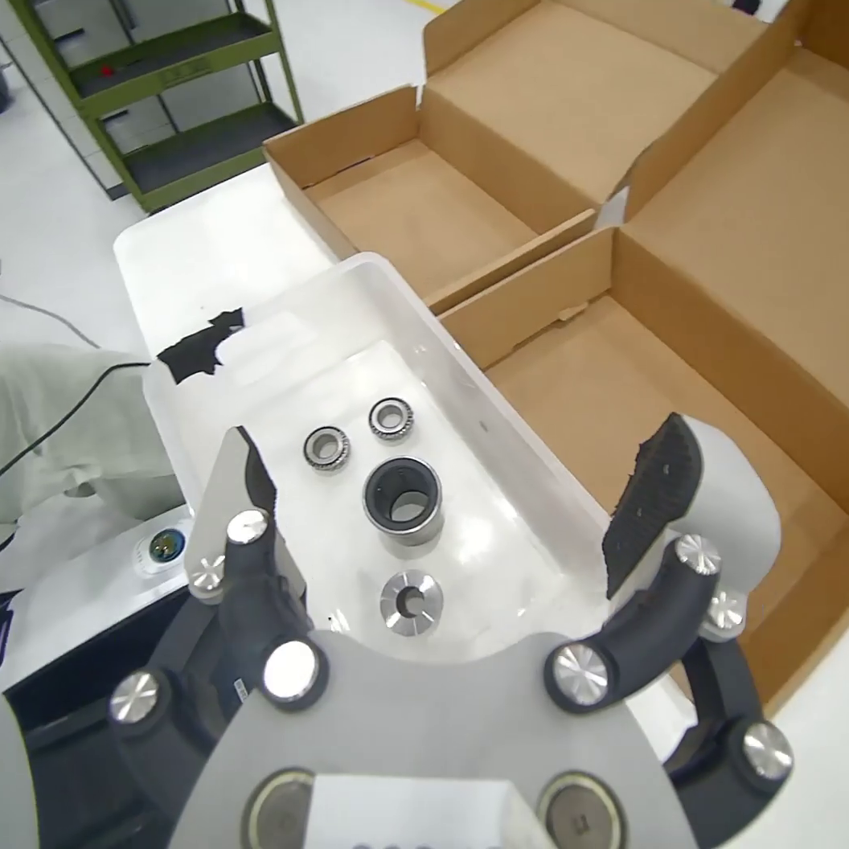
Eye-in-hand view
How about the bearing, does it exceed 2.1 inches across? no
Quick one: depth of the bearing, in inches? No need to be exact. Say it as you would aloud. thirteen inches
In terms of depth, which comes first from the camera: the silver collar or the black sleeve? the silver collar
